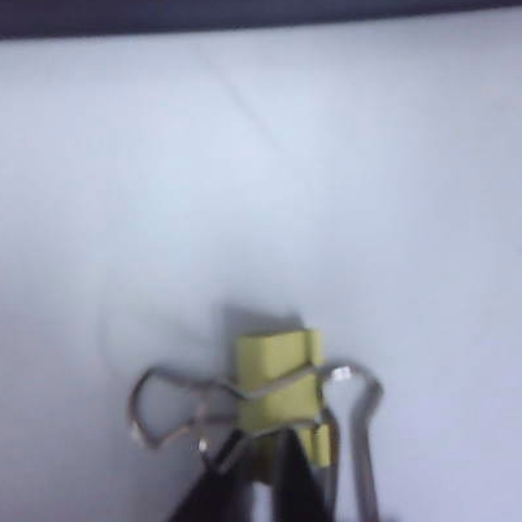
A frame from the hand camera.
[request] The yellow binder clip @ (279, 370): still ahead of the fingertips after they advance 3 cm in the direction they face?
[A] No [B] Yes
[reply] A
